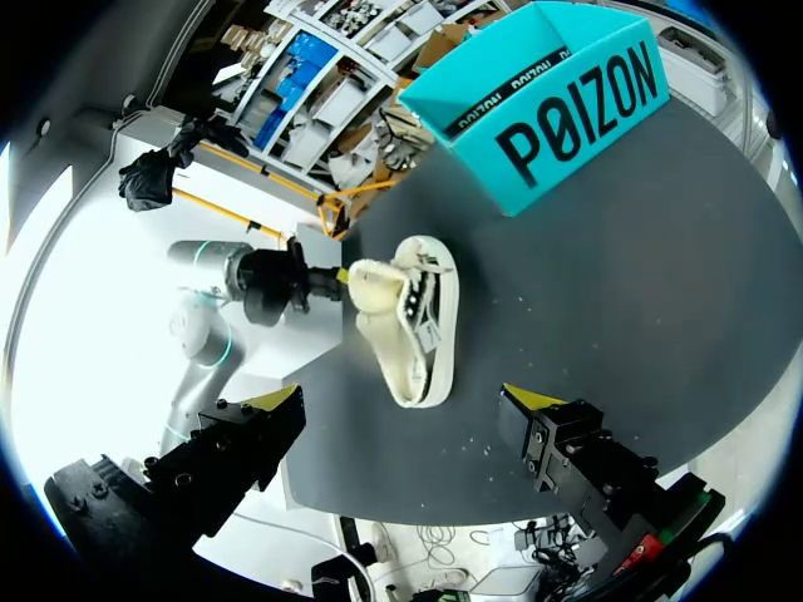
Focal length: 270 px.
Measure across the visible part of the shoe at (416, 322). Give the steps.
Physical span ≈ 13.4 cm
Opposite edges: (364, 338), (457, 311)
Span in the image = √((457 - 364)² + (338 - 311)²) = 97 px
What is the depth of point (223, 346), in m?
0.367
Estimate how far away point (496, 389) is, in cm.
29.5
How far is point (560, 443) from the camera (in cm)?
5.9
